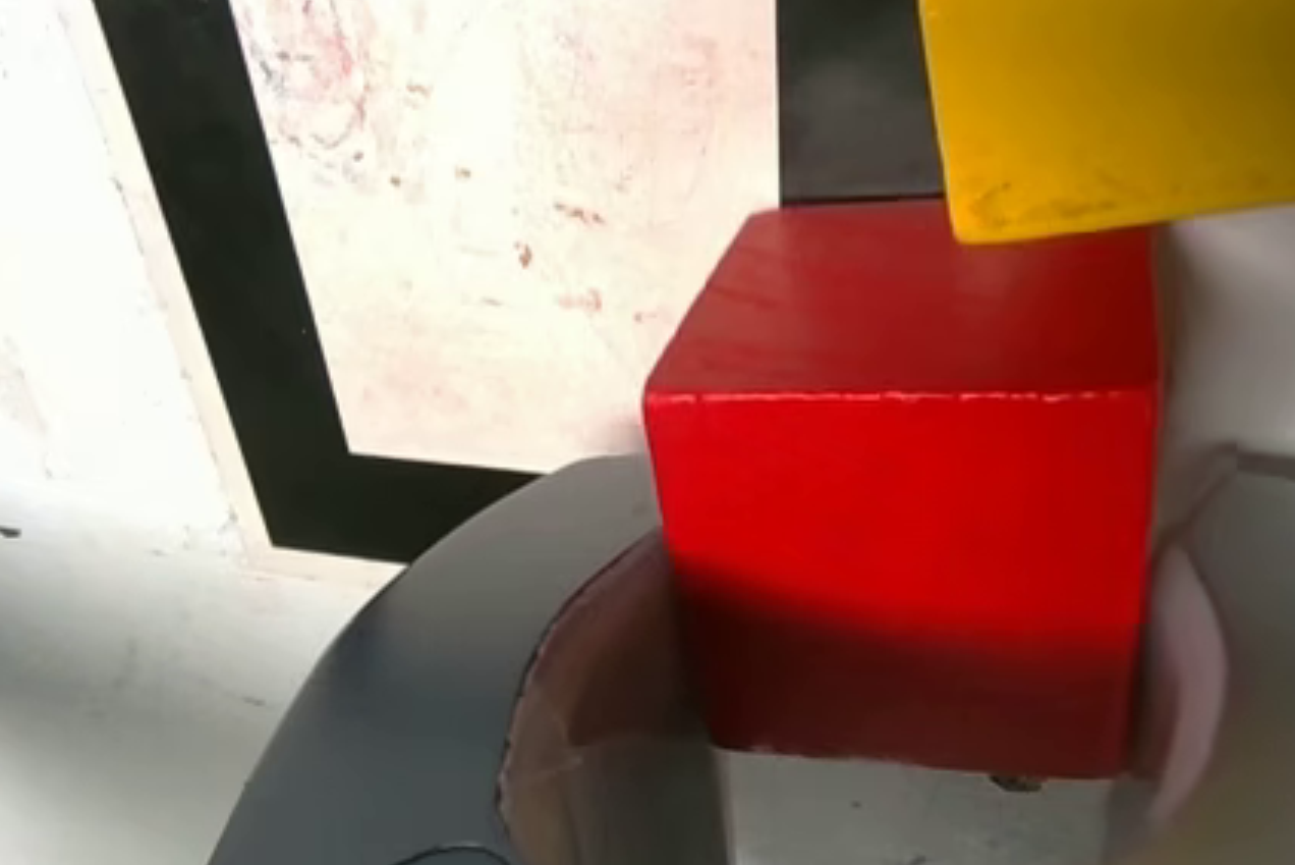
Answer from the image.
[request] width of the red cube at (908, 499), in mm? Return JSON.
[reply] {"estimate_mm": 39}
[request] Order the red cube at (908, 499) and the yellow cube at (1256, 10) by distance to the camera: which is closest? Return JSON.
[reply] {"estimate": "yellow cube"}
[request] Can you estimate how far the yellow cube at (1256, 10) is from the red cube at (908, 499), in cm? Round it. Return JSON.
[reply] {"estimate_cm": 4}
